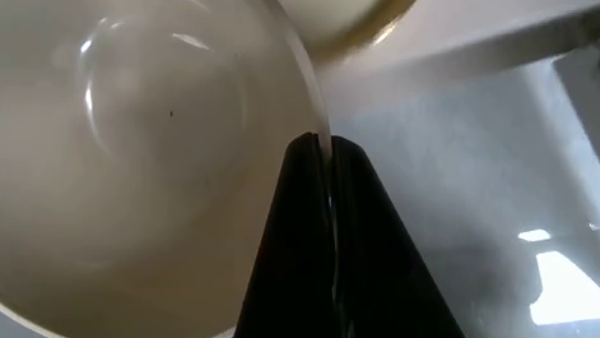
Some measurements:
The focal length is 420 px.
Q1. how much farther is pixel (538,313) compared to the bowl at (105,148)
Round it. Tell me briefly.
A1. Roughly 45 cm farther from the camera.

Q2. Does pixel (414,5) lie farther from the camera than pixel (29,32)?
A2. yep

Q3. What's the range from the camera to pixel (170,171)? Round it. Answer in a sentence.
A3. I'd say 18 cm.

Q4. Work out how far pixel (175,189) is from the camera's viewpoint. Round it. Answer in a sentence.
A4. It's about 18 cm away.

